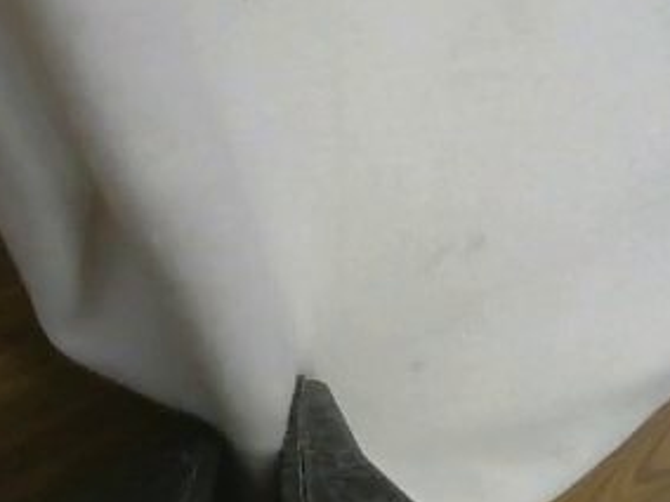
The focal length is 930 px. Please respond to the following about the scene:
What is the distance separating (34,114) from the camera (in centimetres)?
10.7

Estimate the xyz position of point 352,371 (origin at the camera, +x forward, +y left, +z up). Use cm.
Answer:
(14.9, -0.3, -2.0)

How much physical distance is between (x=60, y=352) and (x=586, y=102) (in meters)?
0.10

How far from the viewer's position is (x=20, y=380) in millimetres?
125

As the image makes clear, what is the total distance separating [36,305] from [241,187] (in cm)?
3.1

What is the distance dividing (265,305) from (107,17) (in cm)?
4.3

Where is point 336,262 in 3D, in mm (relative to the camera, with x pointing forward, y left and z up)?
(143, 0, -2)

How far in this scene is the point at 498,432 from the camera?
0.17 metres

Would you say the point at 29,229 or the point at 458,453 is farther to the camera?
the point at 458,453

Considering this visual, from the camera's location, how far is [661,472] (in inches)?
10.70

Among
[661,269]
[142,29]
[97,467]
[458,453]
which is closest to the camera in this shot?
[142,29]

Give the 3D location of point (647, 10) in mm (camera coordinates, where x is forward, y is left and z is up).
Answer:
(180, -60, 46)

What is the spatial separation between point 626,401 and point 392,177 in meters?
0.09

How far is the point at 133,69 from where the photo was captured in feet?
0.36

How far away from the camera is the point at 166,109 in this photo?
114 millimetres

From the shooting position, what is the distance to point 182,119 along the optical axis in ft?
0.38

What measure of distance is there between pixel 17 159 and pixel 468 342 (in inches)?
3.44

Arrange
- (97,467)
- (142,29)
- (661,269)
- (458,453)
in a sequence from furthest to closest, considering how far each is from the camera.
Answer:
(661,269) → (458,453) → (97,467) → (142,29)

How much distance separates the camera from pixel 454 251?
15.8 centimetres

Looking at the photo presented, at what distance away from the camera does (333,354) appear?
146 millimetres

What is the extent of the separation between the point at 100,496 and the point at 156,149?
0.04 metres

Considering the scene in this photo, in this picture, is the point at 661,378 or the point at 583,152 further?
the point at 661,378
